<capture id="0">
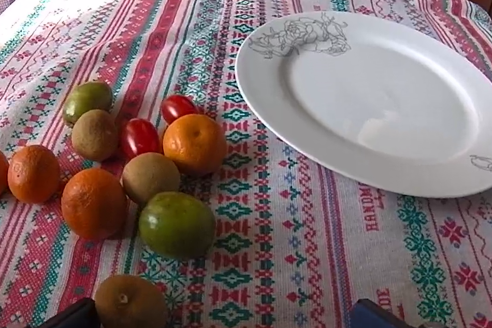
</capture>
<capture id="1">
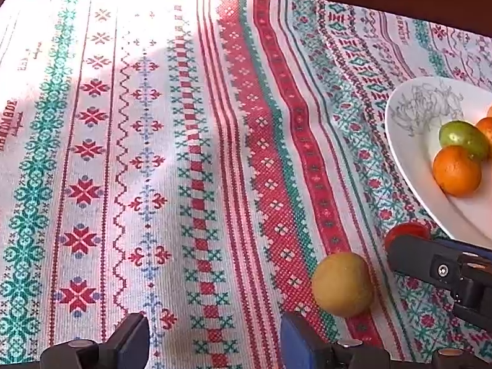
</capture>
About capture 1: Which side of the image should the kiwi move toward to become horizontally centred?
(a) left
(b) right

(a) left

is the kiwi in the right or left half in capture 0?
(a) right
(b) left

(b) left

